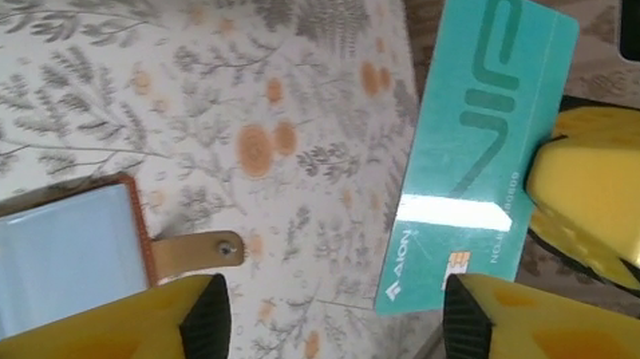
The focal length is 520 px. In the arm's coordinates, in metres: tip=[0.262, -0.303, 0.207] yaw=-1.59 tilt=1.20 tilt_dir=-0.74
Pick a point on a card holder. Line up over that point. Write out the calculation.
Card holder: pixel (16, 275)
Where the gripper would land: left of the image
Offset right in the image ≈ 0.044 m
Offset up in the image ≈ 0.007 m
Image right, in the arm's axes = (cos(yaw), sin(yaw)) = (cos(-1.59), sin(-1.59)) = (-0.019, -1.000)
Image up, in the arm's axes = (-sin(yaw), cos(yaw)) = (1.000, -0.019)
Move = offset right × image right + offset up × image up = 0.044 × (-0.019, -1.000) + 0.007 × (1.000, -0.019) = (0.006, -0.044) m
Goal = tip + move = (0.262, -0.303) + (0.006, -0.044) = (0.268, -0.347) m
Distance to move = √(0.006² + (-0.044)²) = 0.044 m
Already lined up (within 0.02 m)? 0.044 ≥ 0.02, so no
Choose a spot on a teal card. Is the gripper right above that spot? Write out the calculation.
Teal card: pixel (485, 146)
Where the gripper would land: left of the image
Offset right in the image ≈ 0.050 m
Offset up in the image ≈ 0.037 m
Image right, in the arm's axes = (cos(yaw), sin(yaw)) = (cos(-1.59), sin(-1.59)) = (-0.019, -1.000)
Image up, in the arm's axes = (-sin(yaw), cos(yaw)) = (1.000, -0.019)
Move = offset right × image right + offset up × image up = 0.050 × (-0.019, -1.000) + 0.037 × (1.000, -0.019) = (0.036, -0.051) m
Goal = tip + move = (0.262, -0.303) + (0.036, -0.051) = (0.298, -0.354) m
Distance to move = √(0.036² + (-0.051)²) = 0.062 m
Lined up (within 0.02 m)? 0.062 ≥ 0.02, so no
